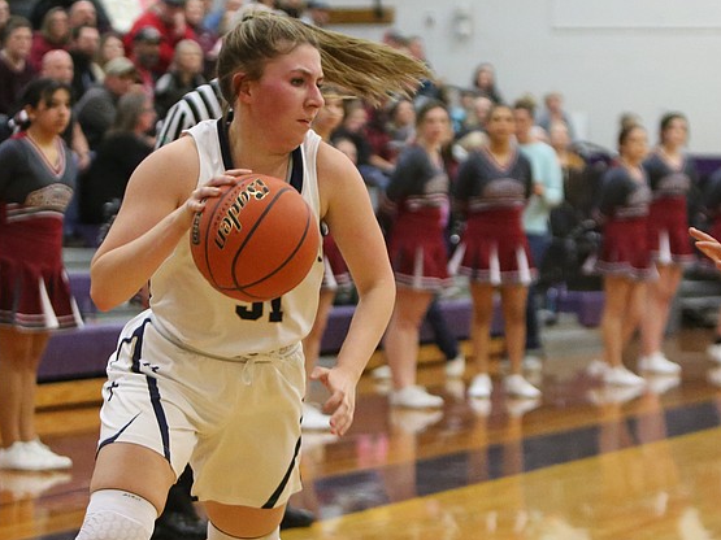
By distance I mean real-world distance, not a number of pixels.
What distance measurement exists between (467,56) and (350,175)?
15578 mm

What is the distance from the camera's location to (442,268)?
949 centimetres

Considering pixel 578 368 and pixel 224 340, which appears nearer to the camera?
pixel 224 340

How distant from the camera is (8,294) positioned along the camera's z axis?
6800 mm

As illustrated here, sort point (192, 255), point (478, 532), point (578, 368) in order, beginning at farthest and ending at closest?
1. point (578, 368)
2. point (478, 532)
3. point (192, 255)

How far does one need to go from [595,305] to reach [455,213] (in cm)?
401

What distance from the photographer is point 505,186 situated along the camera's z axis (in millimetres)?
9752

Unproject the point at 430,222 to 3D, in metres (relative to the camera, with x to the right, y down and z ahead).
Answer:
(0.40, -0.27, 9.45)

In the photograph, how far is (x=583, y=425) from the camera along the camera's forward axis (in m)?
8.81

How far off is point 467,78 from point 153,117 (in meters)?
8.87

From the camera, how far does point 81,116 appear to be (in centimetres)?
1071

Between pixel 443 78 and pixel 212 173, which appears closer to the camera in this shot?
pixel 212 173

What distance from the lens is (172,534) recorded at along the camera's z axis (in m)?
5.54

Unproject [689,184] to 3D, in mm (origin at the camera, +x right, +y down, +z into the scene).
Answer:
(2333, -604, 11702)

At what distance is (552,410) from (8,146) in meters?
3.89

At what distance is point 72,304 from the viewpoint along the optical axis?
22.9ft

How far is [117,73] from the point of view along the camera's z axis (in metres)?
10.8

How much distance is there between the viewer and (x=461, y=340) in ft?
41.5

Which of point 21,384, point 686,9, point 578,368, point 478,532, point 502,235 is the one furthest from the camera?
point 686,9

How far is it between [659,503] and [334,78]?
11.0 ft

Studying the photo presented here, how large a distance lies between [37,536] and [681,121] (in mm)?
6954

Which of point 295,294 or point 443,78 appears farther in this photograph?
point 443,78

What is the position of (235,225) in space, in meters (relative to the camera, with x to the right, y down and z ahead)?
(-0.24, -0.09, 3.15)
